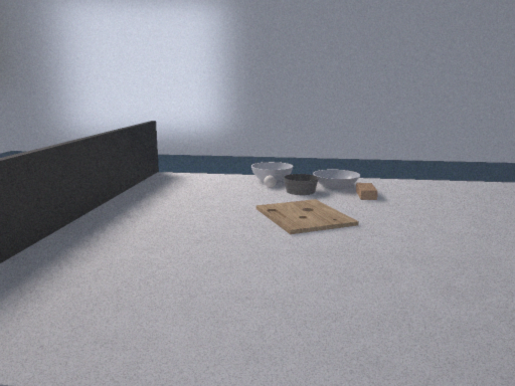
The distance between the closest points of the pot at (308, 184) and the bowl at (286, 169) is 4.7 cm.
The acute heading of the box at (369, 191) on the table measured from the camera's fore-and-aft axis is 4 degrees.
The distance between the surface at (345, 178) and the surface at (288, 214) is 44.2 cm.
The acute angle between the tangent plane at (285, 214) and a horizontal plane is 6 degrees.
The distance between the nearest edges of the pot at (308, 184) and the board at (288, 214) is 8.3 cm.
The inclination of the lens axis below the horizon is 14 degrees.
